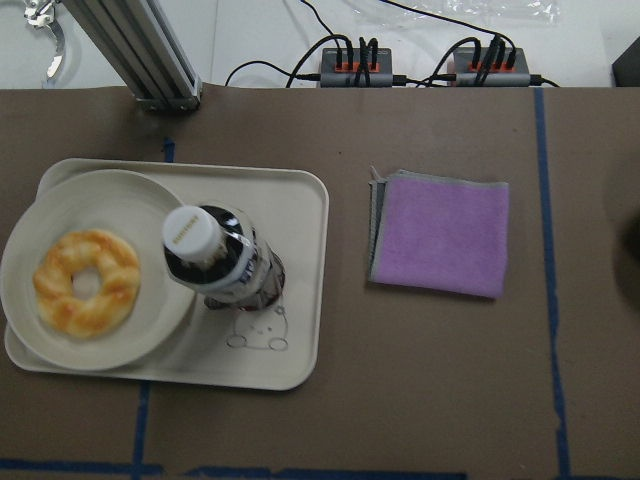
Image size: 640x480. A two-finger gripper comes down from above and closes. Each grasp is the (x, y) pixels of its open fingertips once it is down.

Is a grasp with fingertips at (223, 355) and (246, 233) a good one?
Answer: No

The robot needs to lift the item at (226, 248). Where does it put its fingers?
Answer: [[181, 287], [248, 212]]

